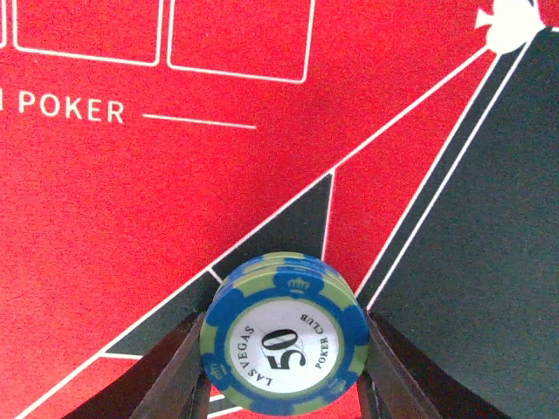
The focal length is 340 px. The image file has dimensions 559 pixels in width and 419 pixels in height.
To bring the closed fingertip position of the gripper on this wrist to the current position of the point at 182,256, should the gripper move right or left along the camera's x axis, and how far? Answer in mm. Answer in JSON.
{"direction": "left", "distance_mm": 27}

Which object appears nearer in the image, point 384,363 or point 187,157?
point 384,363

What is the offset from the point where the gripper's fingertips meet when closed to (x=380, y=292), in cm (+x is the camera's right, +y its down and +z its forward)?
(2.7, -1.1, 0.1)

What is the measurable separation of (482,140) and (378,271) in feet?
0.149

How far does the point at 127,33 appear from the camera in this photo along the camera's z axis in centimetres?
8.3

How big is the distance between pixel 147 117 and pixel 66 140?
0.021m

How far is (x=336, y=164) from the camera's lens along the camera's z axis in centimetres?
9.0

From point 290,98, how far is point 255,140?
0.014 meters

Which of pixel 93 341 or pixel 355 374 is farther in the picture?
pixel 93 341

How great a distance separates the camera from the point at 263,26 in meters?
0.084

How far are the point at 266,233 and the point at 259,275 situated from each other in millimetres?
20

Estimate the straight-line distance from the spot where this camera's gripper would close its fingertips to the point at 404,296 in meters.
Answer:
0.036

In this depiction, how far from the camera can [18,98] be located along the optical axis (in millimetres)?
84

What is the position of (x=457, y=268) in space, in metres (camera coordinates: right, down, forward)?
(0.051, 0.017, 0.096)

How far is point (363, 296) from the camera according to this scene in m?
0.096

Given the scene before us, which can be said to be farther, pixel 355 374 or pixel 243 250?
pixel 243 250

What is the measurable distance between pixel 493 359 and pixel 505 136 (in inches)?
2.58

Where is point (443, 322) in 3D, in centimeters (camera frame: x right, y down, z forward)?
(4.8, 3.3, 9.9)

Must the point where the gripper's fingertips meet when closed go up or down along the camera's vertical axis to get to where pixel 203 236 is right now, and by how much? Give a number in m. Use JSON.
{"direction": "up", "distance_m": 0.027}

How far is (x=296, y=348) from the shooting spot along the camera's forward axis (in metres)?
0.077

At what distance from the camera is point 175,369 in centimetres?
6.3

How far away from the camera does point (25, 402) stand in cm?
9.7

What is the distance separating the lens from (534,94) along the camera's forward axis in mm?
90

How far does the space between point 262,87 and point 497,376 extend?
0.109 m

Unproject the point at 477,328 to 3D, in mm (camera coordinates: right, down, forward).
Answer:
(59, 35, 99)
